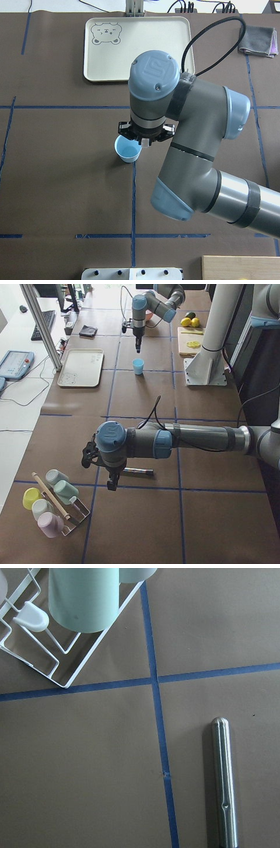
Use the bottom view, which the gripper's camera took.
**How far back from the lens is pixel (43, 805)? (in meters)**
0.368 meters

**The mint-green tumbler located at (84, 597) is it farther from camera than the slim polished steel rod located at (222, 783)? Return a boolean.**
false

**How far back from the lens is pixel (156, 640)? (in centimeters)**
38.5 centimeters

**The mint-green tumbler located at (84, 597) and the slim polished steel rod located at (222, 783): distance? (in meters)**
0.282 meters

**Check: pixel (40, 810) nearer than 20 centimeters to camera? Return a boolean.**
false

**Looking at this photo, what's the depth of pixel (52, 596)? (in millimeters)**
268 millimeters

